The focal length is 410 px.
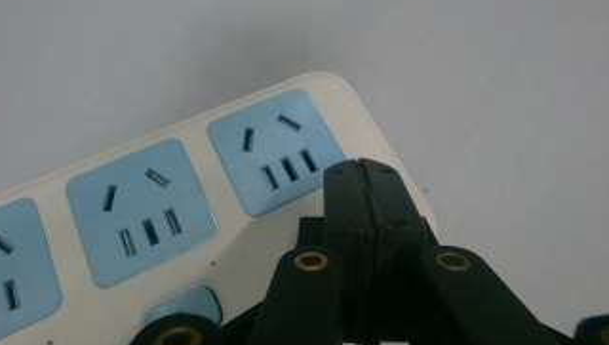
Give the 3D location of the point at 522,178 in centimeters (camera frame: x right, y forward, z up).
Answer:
(8.6, 16.0, -0.2)

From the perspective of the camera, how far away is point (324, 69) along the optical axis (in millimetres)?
176

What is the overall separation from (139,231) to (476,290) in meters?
0.087

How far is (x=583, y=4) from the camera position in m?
0.199

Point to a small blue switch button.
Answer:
(187, 304)

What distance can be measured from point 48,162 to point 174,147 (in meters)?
0.063

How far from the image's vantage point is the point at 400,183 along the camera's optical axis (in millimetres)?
91

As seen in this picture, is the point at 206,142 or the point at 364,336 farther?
the point at 206,142

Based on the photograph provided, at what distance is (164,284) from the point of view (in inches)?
4.26

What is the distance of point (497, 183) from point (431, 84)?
0.050 metres

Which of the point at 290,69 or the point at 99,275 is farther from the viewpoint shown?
the point at 290,69

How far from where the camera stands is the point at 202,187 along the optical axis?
0.119m

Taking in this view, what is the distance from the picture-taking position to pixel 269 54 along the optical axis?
178 millimetres

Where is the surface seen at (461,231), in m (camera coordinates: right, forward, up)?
(0.058, 0.150, -0.022)

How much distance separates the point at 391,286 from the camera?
79 mm

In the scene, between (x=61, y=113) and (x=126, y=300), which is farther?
(x=61, y=113)

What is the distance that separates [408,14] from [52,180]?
16.0 cm

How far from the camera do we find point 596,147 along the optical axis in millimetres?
166
